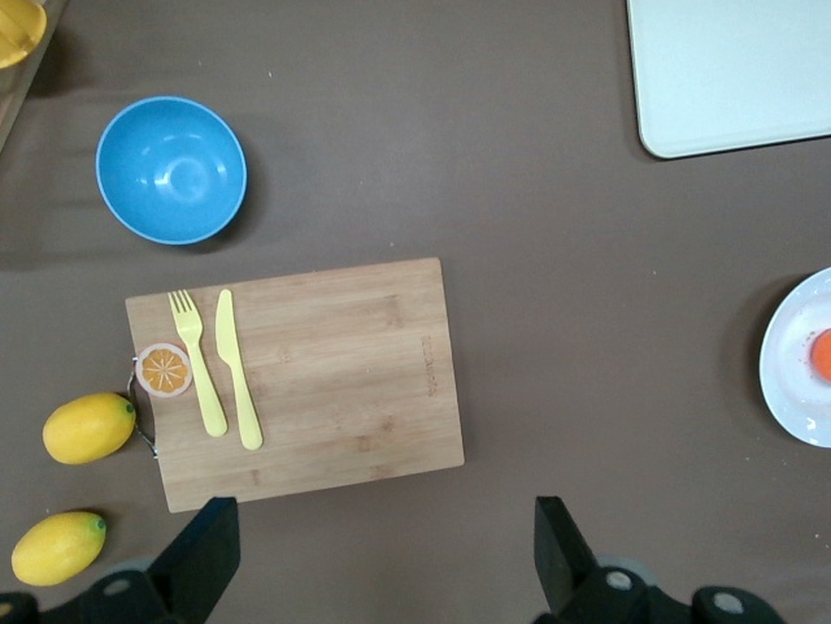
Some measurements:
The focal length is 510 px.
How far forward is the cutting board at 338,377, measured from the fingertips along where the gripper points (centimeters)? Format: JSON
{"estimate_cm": 38.3}

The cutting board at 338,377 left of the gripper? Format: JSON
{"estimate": true}

